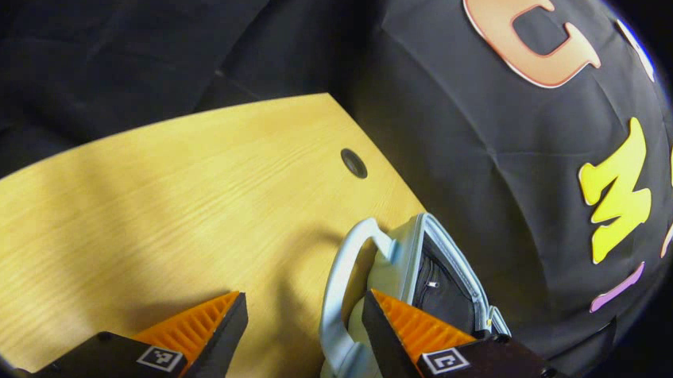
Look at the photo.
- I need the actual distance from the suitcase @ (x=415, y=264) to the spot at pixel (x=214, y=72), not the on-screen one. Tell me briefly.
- Straight line: 483 millimeters.
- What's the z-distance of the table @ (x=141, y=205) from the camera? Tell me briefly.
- About 105 millimeters.
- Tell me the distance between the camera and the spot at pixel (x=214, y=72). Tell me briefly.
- 395 millimeters, roughly.
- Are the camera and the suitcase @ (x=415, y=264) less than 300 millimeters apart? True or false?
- True.
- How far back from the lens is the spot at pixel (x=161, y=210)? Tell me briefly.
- I'd estimate 114 millimeters.
